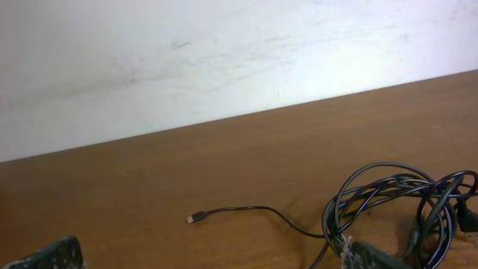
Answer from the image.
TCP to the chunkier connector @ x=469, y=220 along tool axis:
13.5 cm
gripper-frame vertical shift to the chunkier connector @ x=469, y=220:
down 9.7 cm
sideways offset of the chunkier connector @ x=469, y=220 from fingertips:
right 23.5 cm
